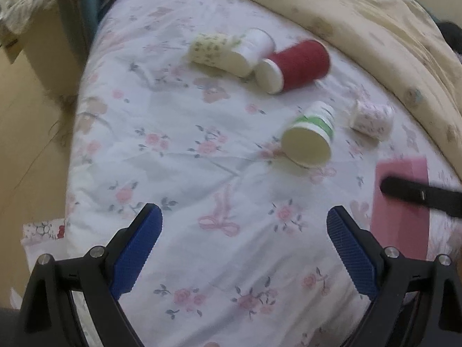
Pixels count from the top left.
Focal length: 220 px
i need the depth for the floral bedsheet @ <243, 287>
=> 0.201 m
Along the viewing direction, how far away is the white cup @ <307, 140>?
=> 0.266 m
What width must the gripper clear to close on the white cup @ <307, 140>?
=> 0.065 m
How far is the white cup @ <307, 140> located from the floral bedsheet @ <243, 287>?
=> 0.193 m
